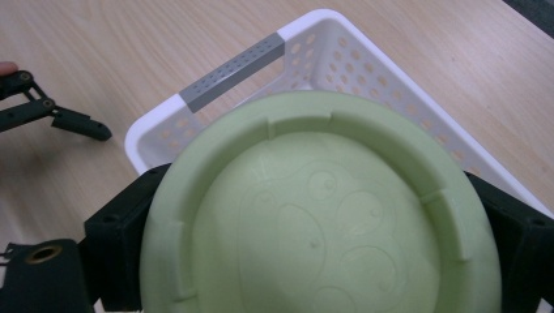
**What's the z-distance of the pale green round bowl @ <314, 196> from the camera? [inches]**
2.9 inches.

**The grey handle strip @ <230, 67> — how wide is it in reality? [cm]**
1.6 centimeters.

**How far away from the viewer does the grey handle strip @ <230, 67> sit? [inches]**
7.4 inches.

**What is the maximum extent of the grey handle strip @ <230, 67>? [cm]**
7.8 centimeters.

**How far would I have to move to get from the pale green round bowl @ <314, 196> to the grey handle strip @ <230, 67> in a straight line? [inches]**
5.6 inches.

